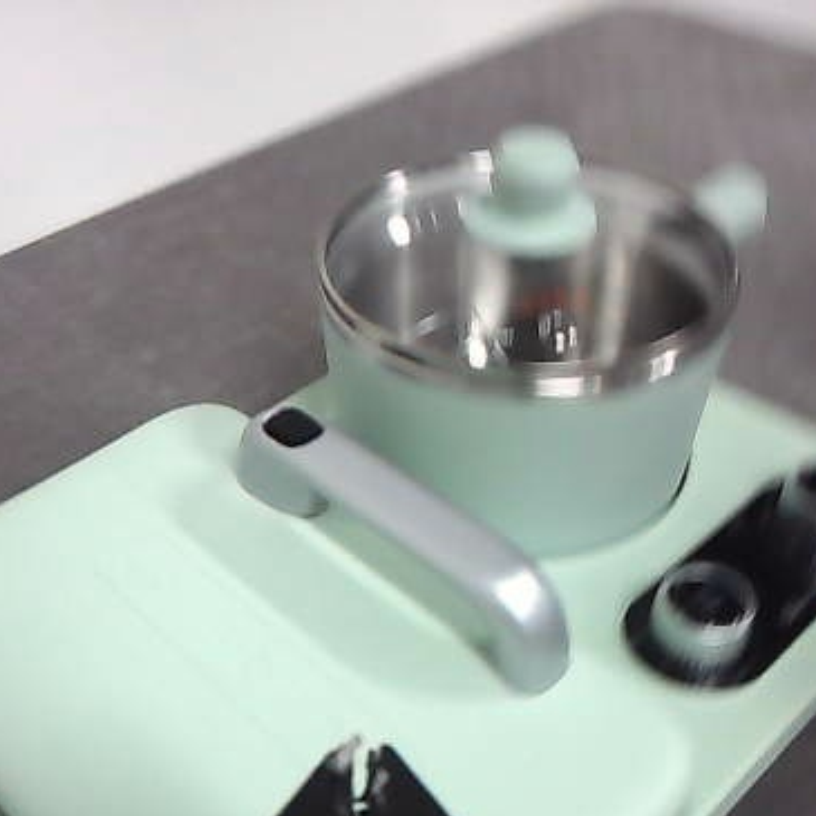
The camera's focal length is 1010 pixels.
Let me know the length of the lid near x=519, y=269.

About 6.0 inches

